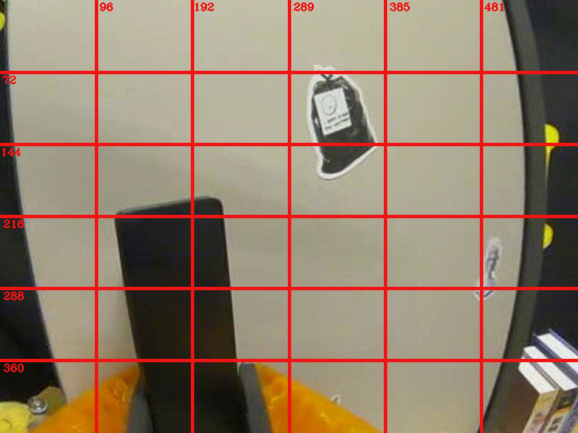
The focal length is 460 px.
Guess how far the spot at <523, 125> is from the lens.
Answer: about 30.9 centimetres
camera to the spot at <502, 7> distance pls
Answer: about 28.7 centimetres
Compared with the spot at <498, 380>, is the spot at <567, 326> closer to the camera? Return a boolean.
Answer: false
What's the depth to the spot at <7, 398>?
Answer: about 86.8 centimetres
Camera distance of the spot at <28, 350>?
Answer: about 84.4 centimetres
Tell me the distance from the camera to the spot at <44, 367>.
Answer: about 85.8 centimetres
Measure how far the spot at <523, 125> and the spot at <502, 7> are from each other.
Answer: about 10.2 centimetres
